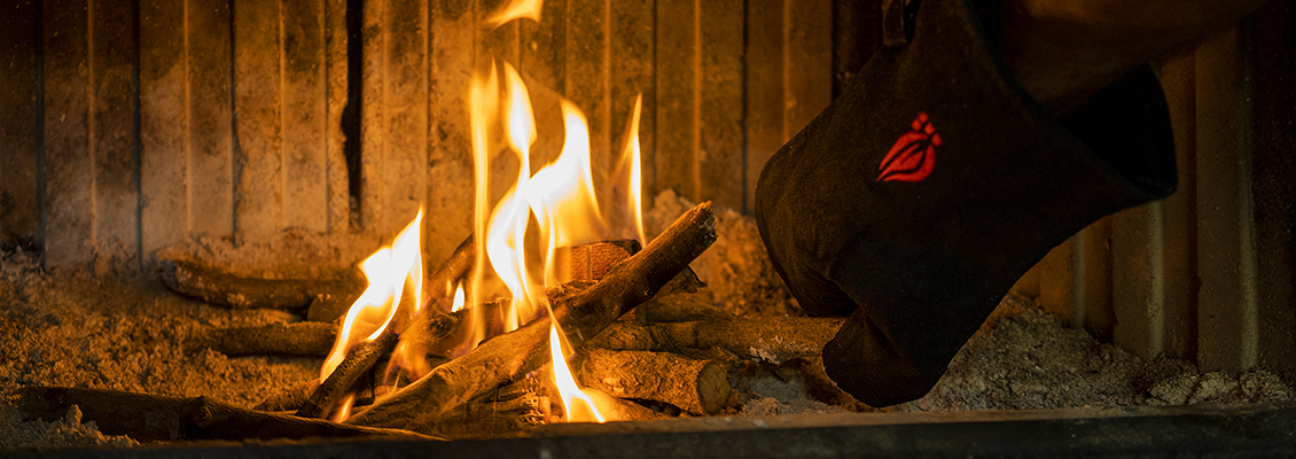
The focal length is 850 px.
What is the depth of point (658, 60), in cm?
86.6
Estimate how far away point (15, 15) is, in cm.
80.9
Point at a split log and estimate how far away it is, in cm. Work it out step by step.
Pixel: (181, 418)
Endpoints: (14, 402), (435, 437)
Apparent size = √((435 − 14)² + (437 − 402)²) = 422 px
Physical size ≈ 24.4 cm
Distance from the camera = focal length × physical size / apparent size = 850 × 24.4 / 422 = 49.1 cm
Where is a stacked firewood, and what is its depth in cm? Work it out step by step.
Pixel: (491, 372)
Endpoints: (18, 405), (835, 320)
Apparent size = √((835 − 18)² + (405 − 320)²) = 821 px
Physical size ≈ 57.2 cm
Distance from the camera = focal length × physical size / apparent size = 850 × 57.2 / 821 = 59.2 cm
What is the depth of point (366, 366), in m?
0.593
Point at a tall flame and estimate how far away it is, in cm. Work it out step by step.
Pixel: (380, 300)
Endpoints: (333, 417), (421, 211)
Apparent size = √((421 − 333)² + (417 − 211)²) = 224 px
Physical size ≈ 18.4 cm
Distance from the camera = focal length × physical size / apparent size = 850 × 18.4 / 224 = 69.8 cm
